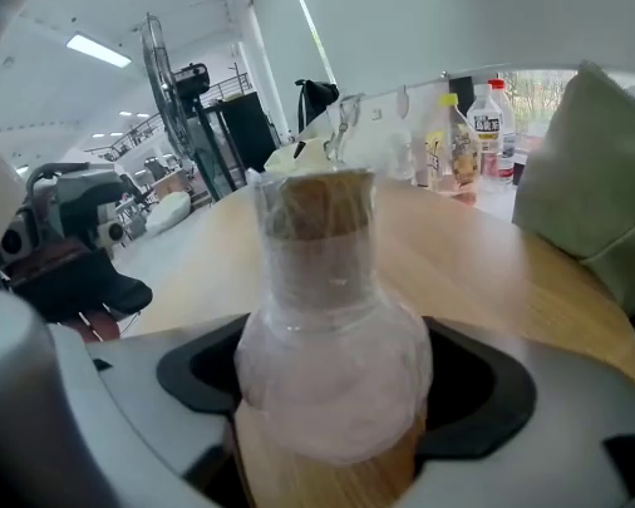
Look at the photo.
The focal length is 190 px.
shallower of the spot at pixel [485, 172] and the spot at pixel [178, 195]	spot at pixel [485, 172]
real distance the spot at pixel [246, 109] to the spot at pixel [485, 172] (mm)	1909
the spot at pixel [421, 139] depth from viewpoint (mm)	339
